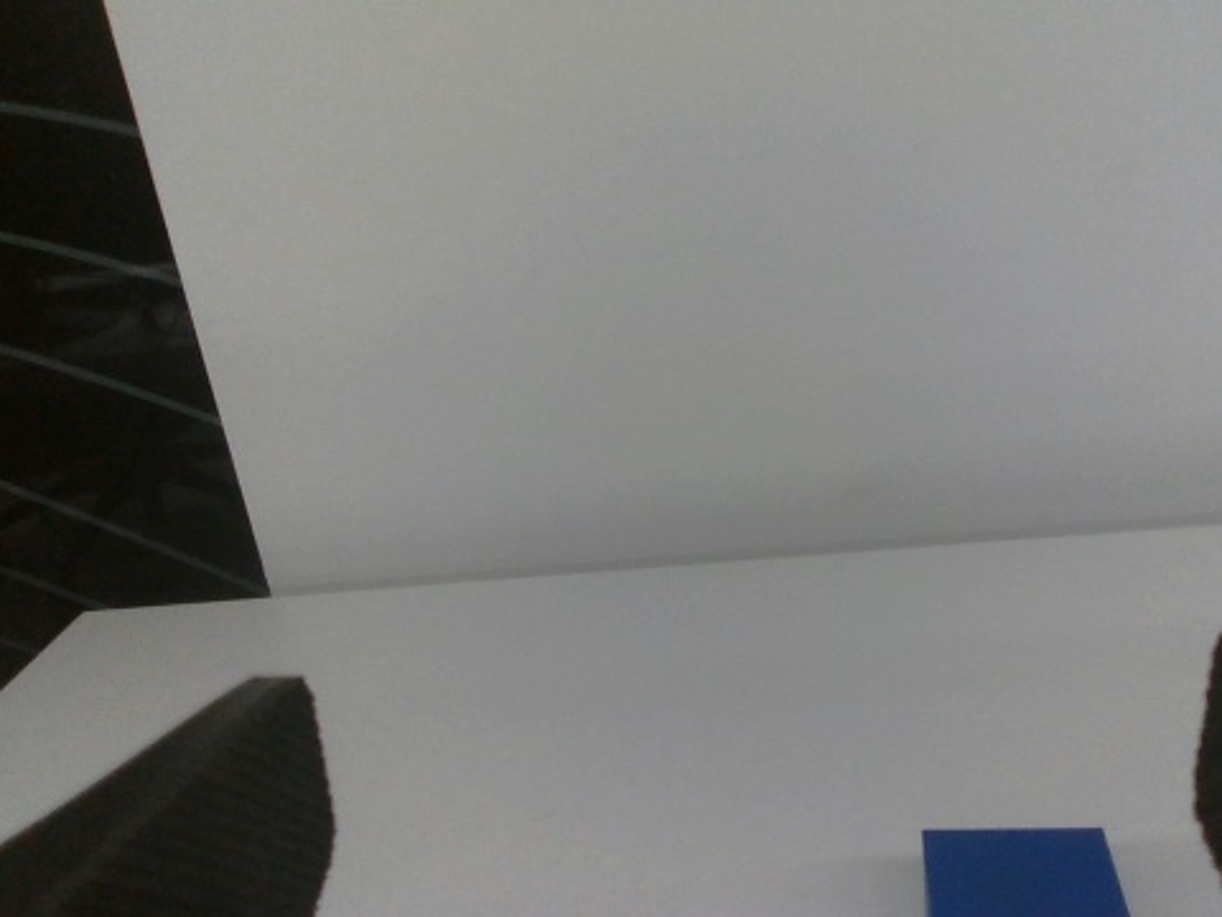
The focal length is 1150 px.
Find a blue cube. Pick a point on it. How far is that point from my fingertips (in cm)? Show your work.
Where the fingertips would meet: pixel (764, 741), depth ≈ 11.9 cm
Blue cube: pixel (1024, 872), depth ≈ 32.0 cm
Forward = object depth − fingertip depth = 32.0 − 11.9 = 20.1 cm
Right of the fingertips ≈ 7.8 cm
Down from the fingertips ≈ 8.4 cm
Straight-line distance = √(forward² + right² + down²) = √(20.1² + 7.8² + 8.4²) = 23.1 cm
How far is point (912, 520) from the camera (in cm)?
65.5
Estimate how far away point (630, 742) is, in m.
0.467
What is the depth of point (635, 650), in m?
0.533
